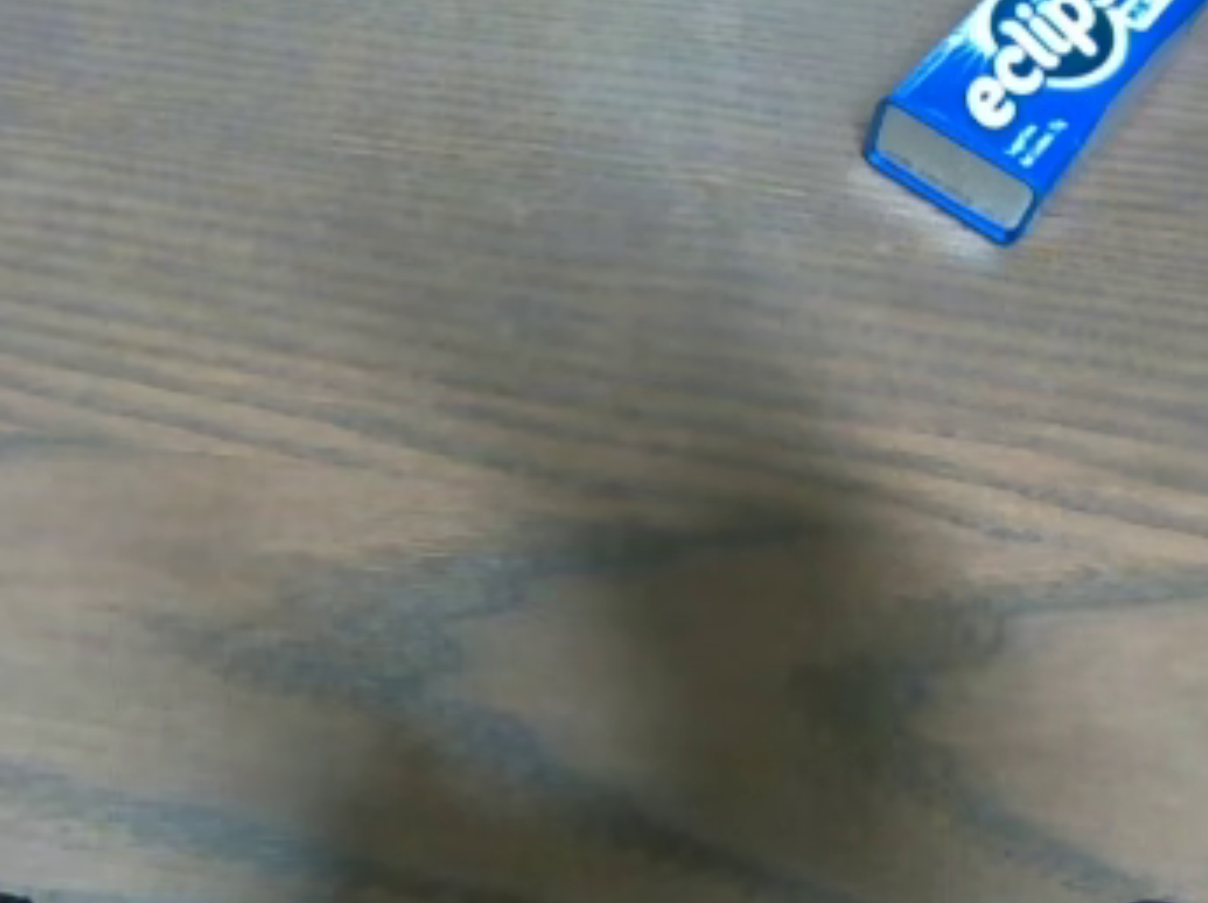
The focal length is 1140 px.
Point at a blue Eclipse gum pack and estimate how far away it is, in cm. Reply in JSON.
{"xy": [982, 131], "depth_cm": 22.6}
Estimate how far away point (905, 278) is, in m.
0.238
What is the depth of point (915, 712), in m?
0.205
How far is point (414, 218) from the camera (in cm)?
24.4
